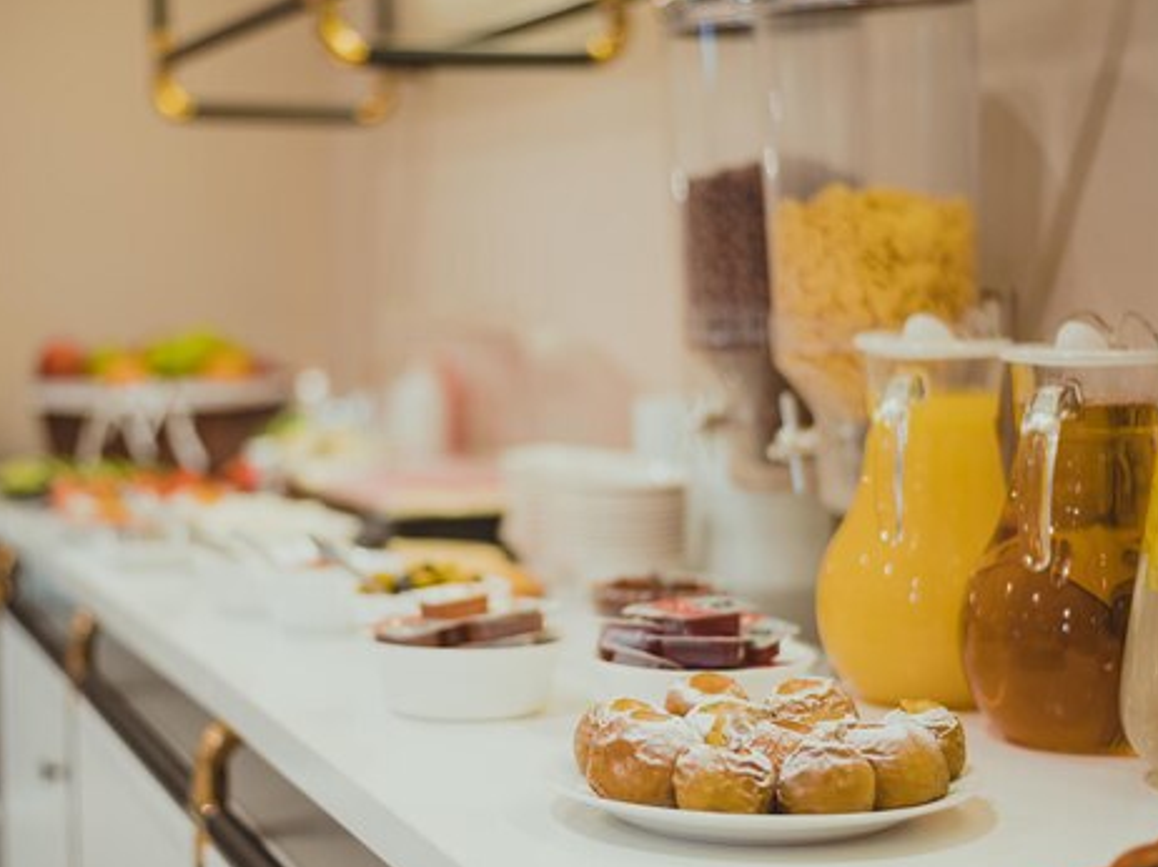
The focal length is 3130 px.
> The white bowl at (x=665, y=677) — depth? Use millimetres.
Around 2059 millimetres.
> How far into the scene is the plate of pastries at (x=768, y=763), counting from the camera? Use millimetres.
Around 1787 millimetres.
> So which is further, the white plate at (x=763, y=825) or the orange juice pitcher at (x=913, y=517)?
The orange juice pitcher.
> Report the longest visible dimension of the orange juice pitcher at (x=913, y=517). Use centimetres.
Around 26.1 centimetres.
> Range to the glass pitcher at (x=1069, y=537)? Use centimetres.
Around 199.6 centimetres.
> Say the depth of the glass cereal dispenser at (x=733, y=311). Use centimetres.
Around 247.4 centimetres.
